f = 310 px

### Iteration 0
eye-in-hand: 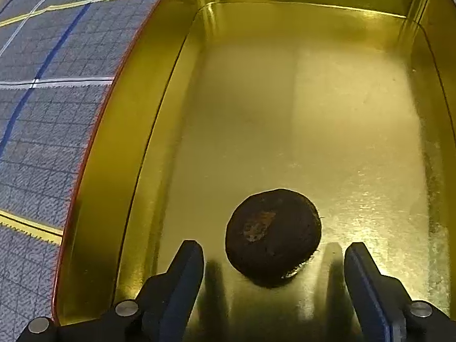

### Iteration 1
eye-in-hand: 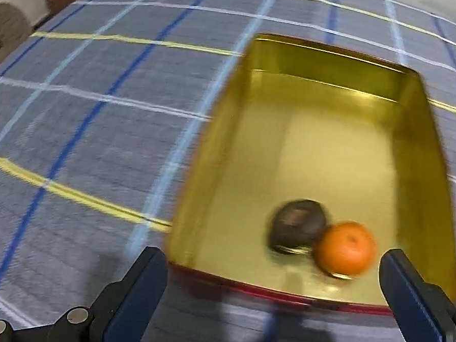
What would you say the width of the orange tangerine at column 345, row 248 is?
About 3.9cm.

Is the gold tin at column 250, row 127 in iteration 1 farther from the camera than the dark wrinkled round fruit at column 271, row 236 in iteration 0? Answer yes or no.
Yes.

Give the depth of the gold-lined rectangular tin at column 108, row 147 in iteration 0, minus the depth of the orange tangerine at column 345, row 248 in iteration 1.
-6.6cm.

